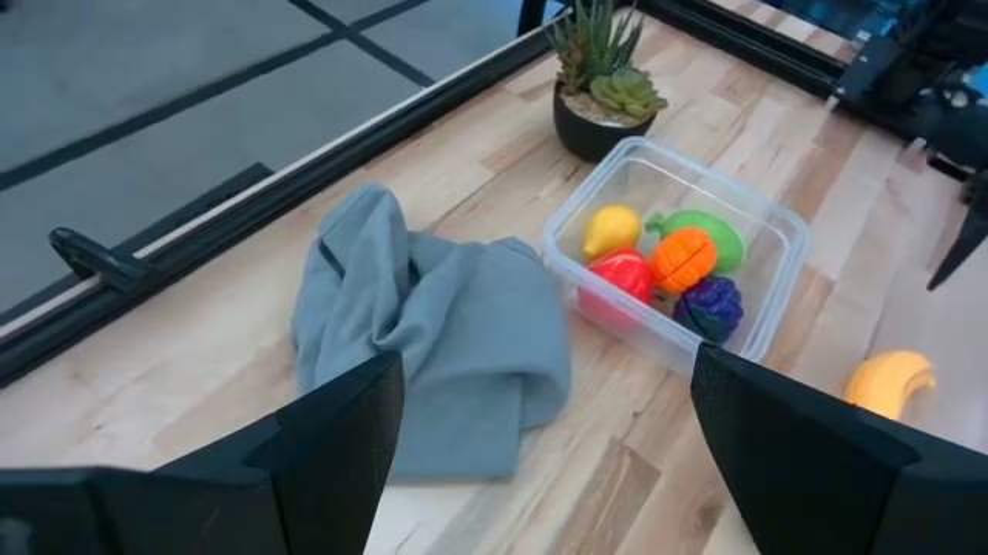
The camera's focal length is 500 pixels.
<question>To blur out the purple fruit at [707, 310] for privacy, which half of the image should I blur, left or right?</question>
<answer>right</answer>
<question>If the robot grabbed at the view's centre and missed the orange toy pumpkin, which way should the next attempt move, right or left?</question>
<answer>right</answer>
